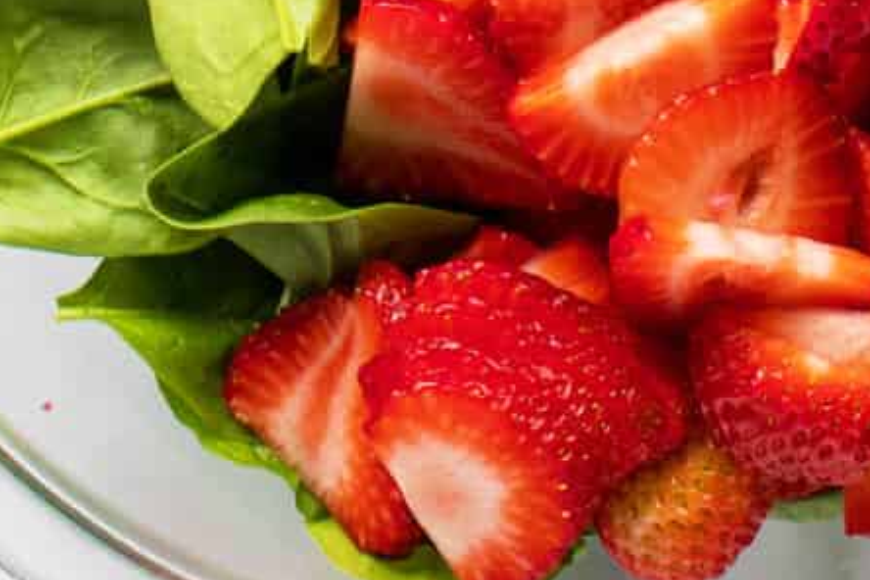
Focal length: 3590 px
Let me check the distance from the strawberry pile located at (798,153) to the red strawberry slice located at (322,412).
My estimate is 7.8 cm.
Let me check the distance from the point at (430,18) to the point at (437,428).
My estimate is 5.5 cm.
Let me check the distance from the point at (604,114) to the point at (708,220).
My estimate is 2.0 cm.
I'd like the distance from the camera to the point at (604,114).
It's 48.5 cm away.
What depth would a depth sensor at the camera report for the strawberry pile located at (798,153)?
The camera is 48.7 cm from the strawberry pile located at (798,153).
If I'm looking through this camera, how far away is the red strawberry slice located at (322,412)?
The red strawberry slice located at (322,412) sits about 50.4 cm away.
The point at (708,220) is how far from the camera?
Maybe 48.3 cm.
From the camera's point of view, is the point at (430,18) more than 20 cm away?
Yes.
